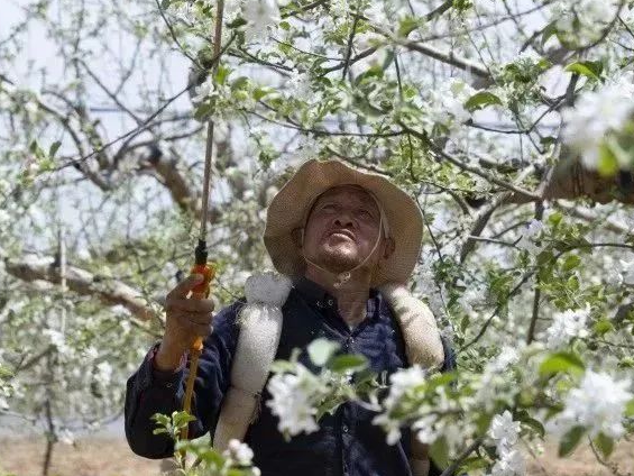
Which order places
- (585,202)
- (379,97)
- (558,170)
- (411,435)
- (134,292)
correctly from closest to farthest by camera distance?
(558,170), (379,97), (411,435), (585,202), (134,292)

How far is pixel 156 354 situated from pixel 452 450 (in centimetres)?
91

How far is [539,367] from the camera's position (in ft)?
6.06

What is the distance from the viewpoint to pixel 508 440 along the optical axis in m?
2.32

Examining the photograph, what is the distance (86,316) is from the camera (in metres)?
7.20

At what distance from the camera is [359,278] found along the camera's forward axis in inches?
127

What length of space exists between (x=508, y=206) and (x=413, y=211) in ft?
7.02

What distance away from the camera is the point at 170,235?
7.50 meters

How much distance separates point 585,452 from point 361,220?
29.1ft

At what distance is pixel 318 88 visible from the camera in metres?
3.03

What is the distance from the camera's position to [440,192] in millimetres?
4219

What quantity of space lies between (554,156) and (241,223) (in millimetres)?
4399

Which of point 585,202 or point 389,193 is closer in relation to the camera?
point 389,193

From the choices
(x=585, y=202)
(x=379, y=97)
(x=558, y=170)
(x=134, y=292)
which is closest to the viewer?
(x=558, y=170)

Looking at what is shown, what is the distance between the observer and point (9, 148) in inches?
288

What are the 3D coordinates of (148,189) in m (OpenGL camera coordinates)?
(-1.01, 0.29, -8.58)

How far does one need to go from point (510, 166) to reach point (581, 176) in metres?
0.22

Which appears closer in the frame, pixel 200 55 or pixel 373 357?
pixel 373 357

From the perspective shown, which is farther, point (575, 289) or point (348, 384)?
point (575, 289)

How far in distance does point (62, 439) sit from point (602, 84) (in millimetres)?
5591

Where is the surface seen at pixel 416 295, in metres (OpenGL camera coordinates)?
(0.23, -0.13, -3.33)

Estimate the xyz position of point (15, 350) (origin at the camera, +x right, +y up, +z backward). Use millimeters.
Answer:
(-1533, -573, -7248)

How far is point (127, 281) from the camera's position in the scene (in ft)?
24.1
